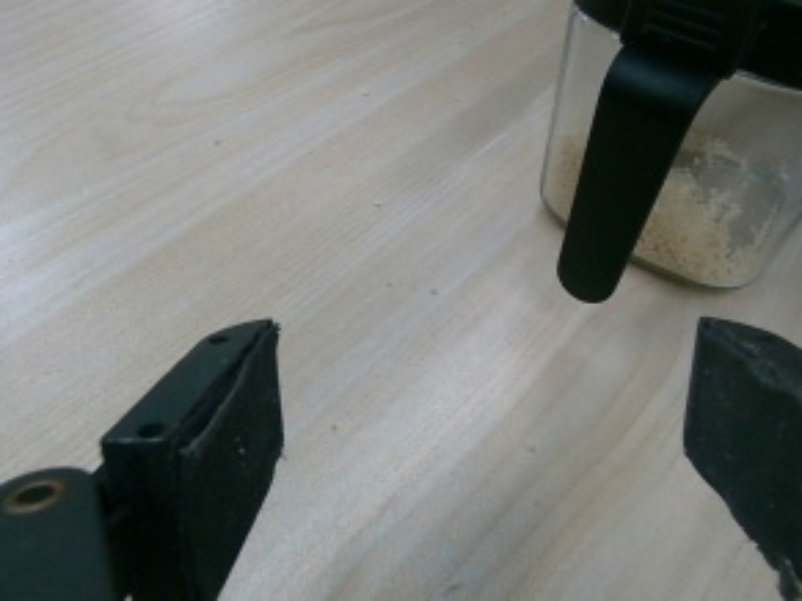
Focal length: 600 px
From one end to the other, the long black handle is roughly 5.6 centimetres.
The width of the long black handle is 1.7 centimetres.
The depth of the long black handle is 11.4 centimetres.
